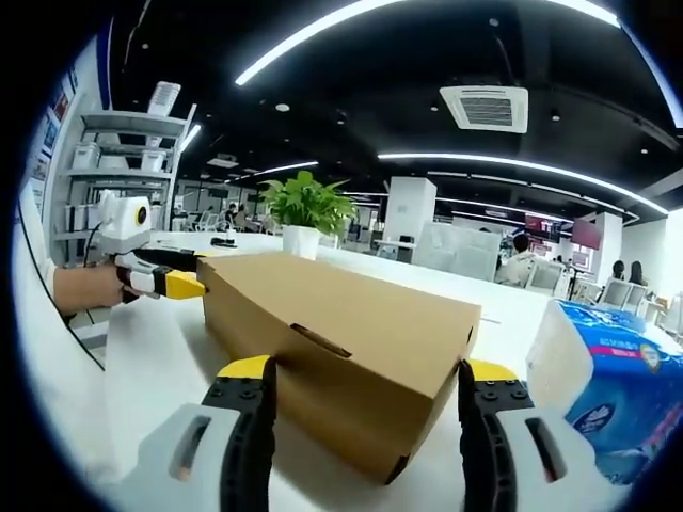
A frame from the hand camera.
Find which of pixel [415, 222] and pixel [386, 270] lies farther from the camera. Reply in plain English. Pixel [415, 222] is the more distant one.
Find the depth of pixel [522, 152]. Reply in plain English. That's 8.8 ft.
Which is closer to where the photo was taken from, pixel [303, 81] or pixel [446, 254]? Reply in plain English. That's pixel [446, 254].
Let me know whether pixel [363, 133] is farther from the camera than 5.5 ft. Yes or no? yes
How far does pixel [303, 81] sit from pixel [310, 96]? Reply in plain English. Roughly 1.2 ft.
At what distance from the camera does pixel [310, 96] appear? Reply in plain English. Close to 8.2 ft.
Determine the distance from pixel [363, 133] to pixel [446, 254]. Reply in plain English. Best guess: 10.7 ft.
